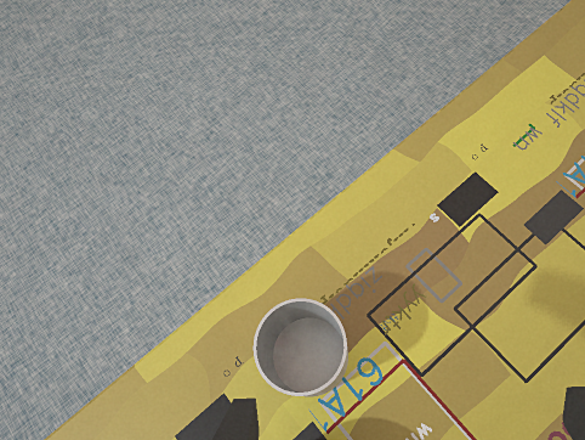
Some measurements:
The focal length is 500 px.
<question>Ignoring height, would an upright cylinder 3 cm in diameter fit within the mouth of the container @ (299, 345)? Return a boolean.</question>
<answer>True</answer>
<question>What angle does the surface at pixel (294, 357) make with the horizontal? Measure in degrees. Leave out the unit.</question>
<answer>0</answer>
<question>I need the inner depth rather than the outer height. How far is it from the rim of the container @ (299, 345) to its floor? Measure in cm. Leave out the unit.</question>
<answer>5</answer>
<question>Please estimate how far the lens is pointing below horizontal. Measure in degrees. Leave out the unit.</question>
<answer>69</answer>
